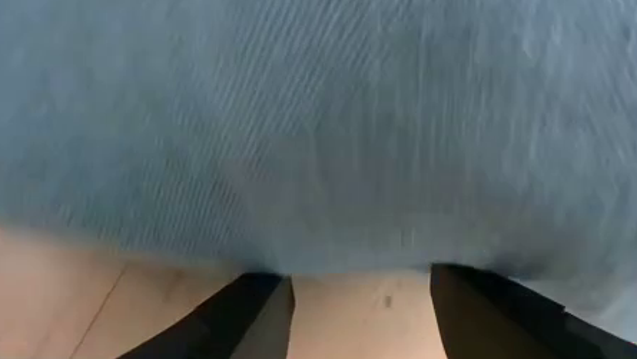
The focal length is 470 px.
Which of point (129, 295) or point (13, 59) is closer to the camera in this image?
point (13, 59)

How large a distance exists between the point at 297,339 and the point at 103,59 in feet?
0.247

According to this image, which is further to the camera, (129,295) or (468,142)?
(129,295)

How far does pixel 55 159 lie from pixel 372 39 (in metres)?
0.059

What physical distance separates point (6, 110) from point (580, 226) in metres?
0.100

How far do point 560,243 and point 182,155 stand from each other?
0.223 feet

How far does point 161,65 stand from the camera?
0.252ft

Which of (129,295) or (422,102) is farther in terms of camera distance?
(129,295)

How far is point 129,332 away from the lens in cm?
9.9

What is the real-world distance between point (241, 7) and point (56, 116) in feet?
0.124

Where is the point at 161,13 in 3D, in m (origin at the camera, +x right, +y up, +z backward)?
(-0.025, 0.026, -0.073)

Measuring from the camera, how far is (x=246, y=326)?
0.068 metres

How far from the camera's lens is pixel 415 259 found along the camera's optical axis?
0.306ft

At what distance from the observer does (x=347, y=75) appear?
0.076 meters

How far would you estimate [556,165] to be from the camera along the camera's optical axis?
7.6 cm

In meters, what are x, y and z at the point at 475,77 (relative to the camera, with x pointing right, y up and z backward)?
(0.025, 0.016, -0.075)

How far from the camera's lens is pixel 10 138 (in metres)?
0.080

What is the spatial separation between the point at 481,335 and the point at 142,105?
69mm

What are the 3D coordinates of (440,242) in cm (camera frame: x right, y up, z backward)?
(2.3, -1.2, -8.9)

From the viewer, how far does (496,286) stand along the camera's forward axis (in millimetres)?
79

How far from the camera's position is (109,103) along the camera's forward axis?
79 millimetres
